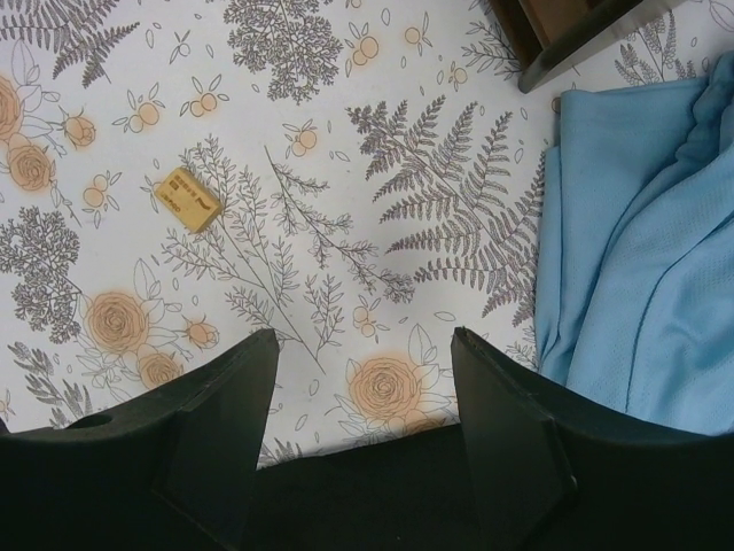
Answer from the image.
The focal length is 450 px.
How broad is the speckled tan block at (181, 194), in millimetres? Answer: 22 millimetres
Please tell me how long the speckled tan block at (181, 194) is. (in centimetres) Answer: 3.5 centimetres
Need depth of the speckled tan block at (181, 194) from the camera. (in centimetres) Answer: 25.2 centimetres
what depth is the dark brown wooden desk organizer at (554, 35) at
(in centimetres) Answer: 19.7 centimetres
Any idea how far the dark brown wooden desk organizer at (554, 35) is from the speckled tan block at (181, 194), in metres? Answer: 0.204 metres
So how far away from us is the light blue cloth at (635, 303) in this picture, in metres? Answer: 0.230 metres
